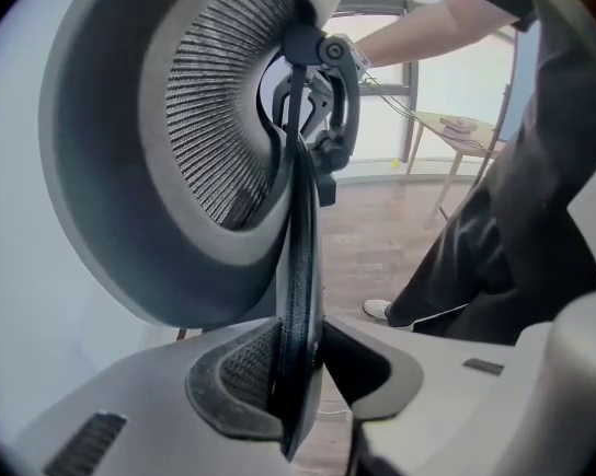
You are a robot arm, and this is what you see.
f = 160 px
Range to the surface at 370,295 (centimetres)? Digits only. 99.0
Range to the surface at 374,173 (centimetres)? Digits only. 165.4
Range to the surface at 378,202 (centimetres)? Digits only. 147.6
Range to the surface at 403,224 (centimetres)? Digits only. 125.6
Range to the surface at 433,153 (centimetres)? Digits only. 153.1
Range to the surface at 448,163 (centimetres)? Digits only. 149.6
